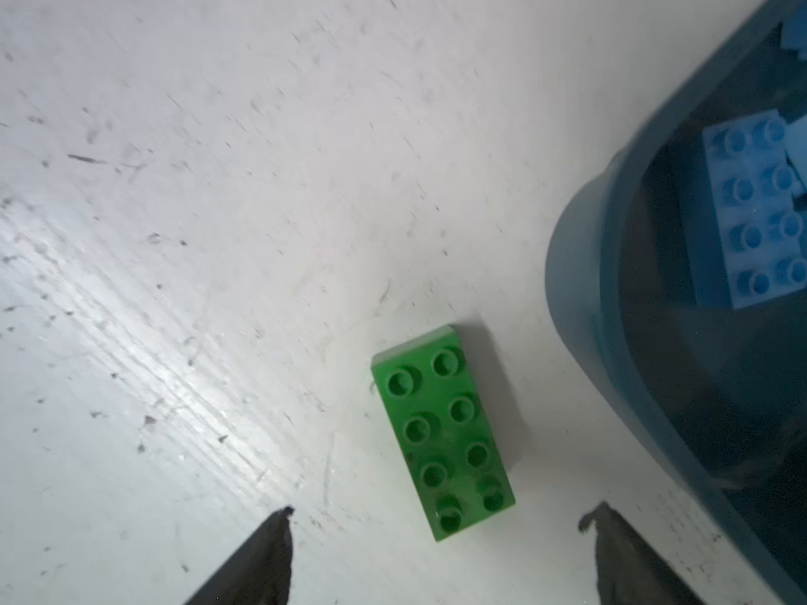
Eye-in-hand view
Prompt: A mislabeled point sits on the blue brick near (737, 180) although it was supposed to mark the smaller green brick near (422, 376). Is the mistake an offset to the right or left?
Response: right

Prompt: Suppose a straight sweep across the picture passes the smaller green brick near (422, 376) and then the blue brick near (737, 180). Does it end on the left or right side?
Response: right

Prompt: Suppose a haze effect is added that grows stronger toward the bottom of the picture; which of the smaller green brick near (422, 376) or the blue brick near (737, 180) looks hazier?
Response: the smaller green brick

